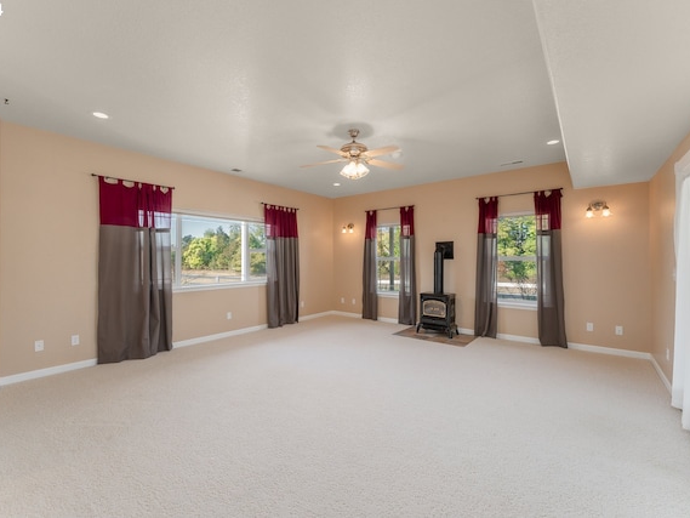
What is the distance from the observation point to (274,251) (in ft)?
20.0

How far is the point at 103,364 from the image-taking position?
3.92m

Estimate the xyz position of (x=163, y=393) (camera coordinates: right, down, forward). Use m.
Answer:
(-1.84, 1.36, 3.12)

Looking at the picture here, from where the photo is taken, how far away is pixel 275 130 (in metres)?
3.54

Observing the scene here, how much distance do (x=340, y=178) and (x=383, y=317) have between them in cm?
309

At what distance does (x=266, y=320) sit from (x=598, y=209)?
5694 millimetres

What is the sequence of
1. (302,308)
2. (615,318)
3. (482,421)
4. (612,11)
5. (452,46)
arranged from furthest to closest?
(302,308), (615,318), (482,421), (452,46), (612,11)

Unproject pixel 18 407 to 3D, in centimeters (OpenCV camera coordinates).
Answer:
(-299, 136, 279)

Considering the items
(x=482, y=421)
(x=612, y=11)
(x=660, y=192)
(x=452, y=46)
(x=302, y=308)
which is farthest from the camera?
(x=302, y=308)

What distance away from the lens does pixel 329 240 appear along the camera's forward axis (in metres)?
7.54

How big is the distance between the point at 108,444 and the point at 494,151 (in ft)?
16.7

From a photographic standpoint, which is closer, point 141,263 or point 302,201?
point 141,263

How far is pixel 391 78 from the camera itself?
8.26 ft

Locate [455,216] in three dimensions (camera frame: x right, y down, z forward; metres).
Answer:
(2.02, -0.78, 5.87)

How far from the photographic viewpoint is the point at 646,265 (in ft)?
14.5

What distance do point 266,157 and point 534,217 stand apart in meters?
4.34

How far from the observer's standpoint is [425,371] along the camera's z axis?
3.83m

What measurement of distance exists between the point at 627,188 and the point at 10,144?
7698 millimetres

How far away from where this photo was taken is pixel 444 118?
10.7 ft

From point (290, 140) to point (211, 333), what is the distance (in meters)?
3.37

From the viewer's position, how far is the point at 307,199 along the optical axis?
695 centimetres

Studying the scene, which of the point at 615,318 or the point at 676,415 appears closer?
the point at 676,415

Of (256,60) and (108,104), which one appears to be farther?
(108,104)
